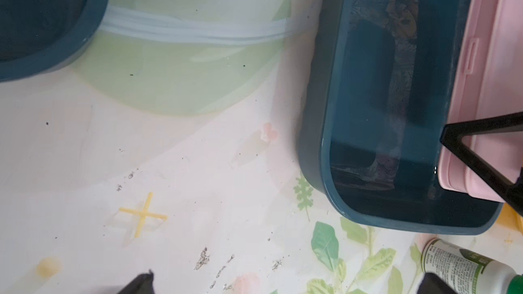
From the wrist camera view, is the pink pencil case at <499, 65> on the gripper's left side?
No.
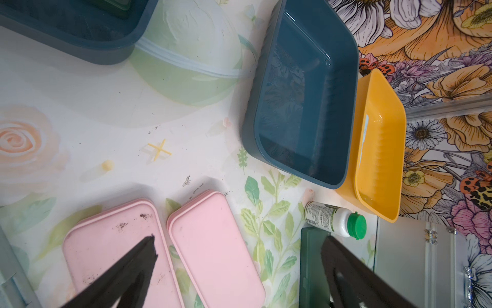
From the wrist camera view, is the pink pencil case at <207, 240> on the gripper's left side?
Yes.
